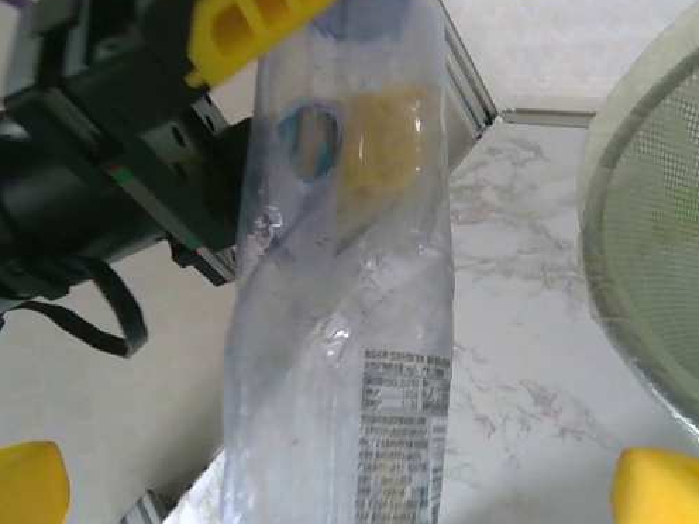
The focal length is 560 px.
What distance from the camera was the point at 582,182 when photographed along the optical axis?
24.2 cm

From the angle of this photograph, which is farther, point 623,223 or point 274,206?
point 623,223

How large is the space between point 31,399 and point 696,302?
2.062ft

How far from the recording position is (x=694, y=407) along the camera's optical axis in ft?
0.536

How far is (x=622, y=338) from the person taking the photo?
19.0cm

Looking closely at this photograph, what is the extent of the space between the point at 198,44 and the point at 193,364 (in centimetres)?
63.8

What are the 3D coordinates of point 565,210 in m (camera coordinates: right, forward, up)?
(0.244, 0.630, 0.058)

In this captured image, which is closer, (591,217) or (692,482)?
(692,482)

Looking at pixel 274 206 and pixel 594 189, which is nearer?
pixel 274 206

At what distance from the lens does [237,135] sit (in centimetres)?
20.3

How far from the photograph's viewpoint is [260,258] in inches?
5.69

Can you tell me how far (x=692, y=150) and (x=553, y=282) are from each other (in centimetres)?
31.5

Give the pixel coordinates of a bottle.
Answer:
(344,338)

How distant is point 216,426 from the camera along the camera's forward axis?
2.478 ft

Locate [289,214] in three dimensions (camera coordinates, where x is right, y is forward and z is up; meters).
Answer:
(-0.016, 0.148, 0.013)

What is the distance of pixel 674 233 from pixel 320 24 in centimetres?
22.3

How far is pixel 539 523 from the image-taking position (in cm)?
43.7

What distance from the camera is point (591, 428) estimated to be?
1.514ft
